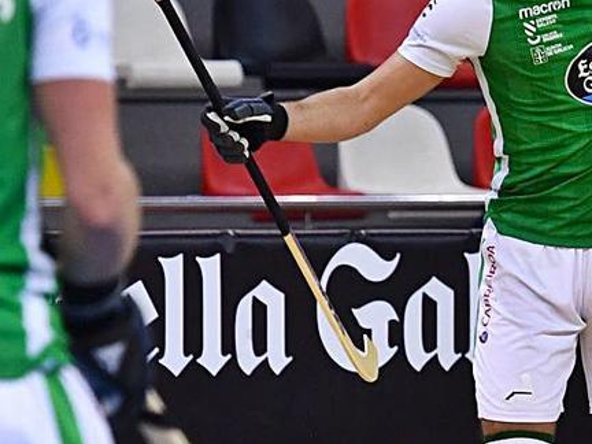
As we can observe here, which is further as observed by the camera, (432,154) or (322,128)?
(432,154)

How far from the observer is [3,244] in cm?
589

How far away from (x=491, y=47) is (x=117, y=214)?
557 centimetres

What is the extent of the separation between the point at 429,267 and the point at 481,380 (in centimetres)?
240

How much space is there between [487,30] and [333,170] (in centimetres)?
839

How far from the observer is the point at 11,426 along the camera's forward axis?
19.0 feet

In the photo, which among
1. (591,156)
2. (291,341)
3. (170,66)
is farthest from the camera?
(170,66)

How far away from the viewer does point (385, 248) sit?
1404 cm

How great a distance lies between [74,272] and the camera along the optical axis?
6.28 meters

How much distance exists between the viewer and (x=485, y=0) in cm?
1151

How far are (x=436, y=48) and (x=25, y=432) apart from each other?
19.2 ft

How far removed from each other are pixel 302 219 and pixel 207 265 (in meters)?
2.89

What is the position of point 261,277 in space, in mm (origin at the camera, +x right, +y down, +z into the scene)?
(-104, 166, 13805)

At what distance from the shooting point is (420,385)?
14030 millimetres

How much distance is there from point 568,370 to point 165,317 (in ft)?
7.94

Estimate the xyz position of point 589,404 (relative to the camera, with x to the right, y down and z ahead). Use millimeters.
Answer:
(786, 490, 12388)

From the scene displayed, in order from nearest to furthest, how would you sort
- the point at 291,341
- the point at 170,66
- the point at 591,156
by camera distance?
1. the point at 591,156
2. the point at 291,341
3. the point at 170,66

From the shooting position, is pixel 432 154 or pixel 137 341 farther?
pixel 432 154

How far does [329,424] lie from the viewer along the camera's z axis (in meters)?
13.9

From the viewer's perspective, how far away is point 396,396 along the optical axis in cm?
1401

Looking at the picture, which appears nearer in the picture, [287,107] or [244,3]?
[287,107]

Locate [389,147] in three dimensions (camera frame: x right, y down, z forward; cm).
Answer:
(40, -32, 1963)

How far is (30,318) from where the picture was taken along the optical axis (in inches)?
233
